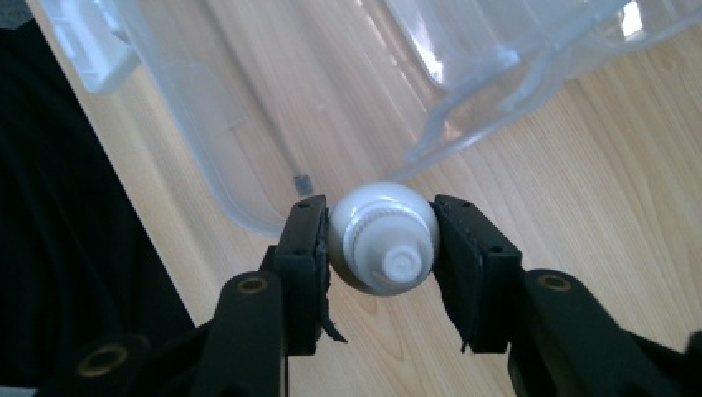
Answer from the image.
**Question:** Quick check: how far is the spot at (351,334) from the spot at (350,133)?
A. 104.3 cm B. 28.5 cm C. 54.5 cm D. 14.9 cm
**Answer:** D

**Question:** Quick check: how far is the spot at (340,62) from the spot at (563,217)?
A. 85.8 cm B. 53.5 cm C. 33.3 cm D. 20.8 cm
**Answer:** D

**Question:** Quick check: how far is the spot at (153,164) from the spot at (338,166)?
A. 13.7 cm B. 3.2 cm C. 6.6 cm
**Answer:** A

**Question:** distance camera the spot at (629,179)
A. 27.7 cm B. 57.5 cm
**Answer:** A

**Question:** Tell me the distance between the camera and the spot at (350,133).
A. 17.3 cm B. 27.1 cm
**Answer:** B

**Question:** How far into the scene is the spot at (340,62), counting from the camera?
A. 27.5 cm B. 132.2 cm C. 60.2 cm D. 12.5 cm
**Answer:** A

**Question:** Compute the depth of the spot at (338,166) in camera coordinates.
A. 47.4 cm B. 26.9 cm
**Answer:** B

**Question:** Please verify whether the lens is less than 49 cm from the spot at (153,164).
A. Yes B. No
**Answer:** A

